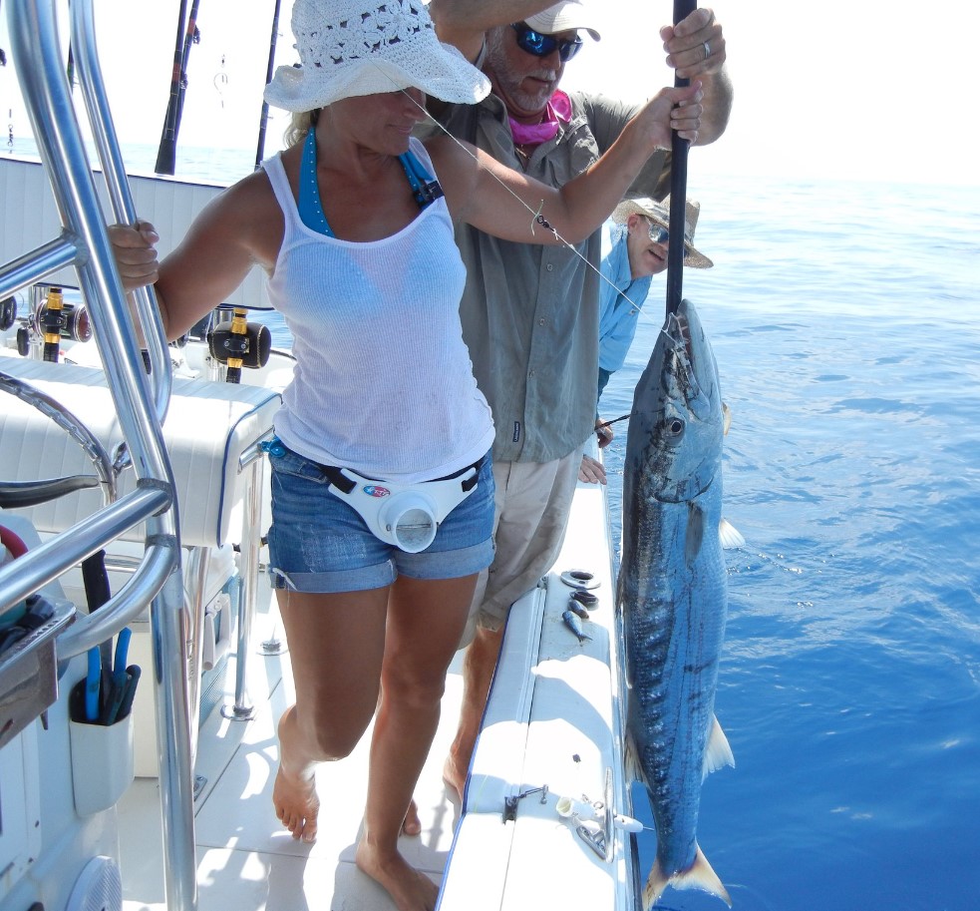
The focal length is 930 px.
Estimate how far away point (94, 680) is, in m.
1.206
